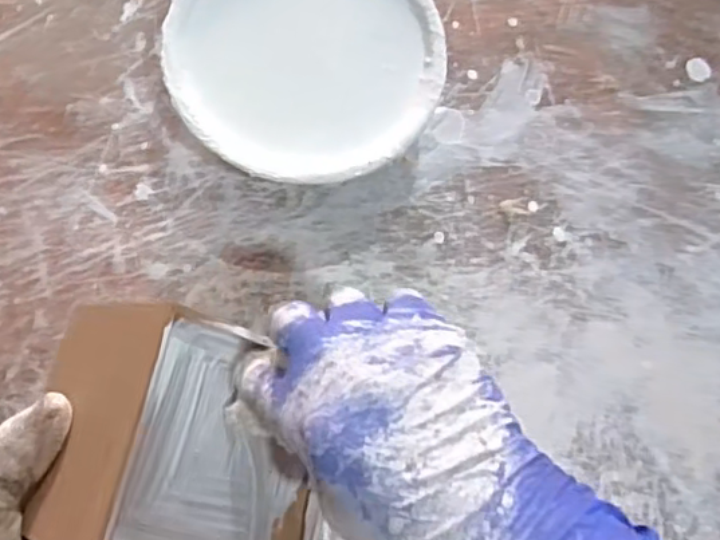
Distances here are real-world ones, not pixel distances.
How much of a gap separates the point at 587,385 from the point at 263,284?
0.683ft

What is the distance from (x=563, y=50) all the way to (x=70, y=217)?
35.9cm

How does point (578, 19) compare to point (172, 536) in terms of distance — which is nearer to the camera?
point (172, 536)

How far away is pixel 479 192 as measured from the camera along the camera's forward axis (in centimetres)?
52.4

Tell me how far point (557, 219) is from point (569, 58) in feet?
0.386

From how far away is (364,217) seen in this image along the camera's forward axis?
1.670 feet

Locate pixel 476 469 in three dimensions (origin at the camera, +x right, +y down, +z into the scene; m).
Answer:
(0.038, 0.067, 0.287)

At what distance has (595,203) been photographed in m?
0.533

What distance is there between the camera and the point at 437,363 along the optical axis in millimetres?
301

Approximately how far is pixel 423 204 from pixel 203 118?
0.522ft

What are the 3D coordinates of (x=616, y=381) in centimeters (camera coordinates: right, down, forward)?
(15.3, 6.3, 51.1)

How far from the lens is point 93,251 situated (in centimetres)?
47.9

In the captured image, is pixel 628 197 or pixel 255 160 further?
pixel 628 197

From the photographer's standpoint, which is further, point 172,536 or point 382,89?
point 382,89

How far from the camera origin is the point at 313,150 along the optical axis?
1.507 ft

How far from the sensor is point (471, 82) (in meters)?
0.539

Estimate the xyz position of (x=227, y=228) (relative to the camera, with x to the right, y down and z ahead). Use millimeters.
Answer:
(-88, -29, 495)

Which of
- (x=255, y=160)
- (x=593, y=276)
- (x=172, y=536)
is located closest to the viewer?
(x=172, y=536)

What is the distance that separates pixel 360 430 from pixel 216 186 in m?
0.257

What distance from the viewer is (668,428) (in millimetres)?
512

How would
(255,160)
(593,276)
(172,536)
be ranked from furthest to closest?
(593,276) → (255,160) → (172,536)

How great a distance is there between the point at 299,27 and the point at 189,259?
0.546ft

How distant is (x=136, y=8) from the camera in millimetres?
511
